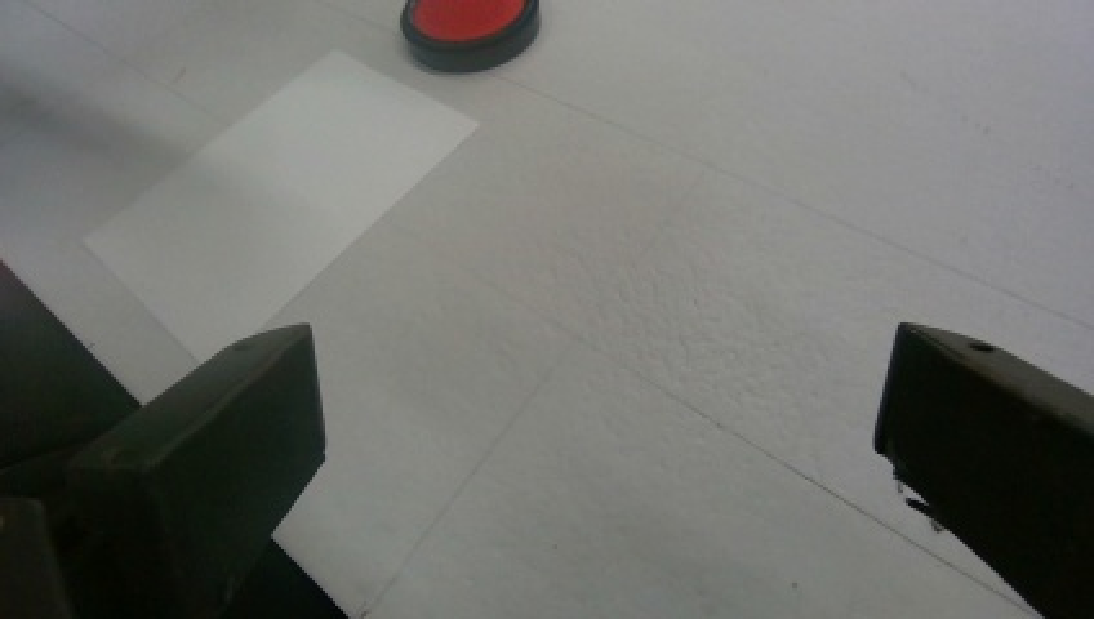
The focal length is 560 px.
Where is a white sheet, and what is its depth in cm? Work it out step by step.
Position in the image: (277, 194)
Opposite edges: (145, 305), (418, 93)
Size in the image = √((418 - 145)² + (305 - 93)²) = 346 px
Real size ≈ 14.7 cm
Distance from the camera = focal length × real size / size in the image = 560 × 14.7 / 346 = 23.8 cm
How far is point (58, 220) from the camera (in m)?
0.25
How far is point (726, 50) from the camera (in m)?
0.26
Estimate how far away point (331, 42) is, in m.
0.29
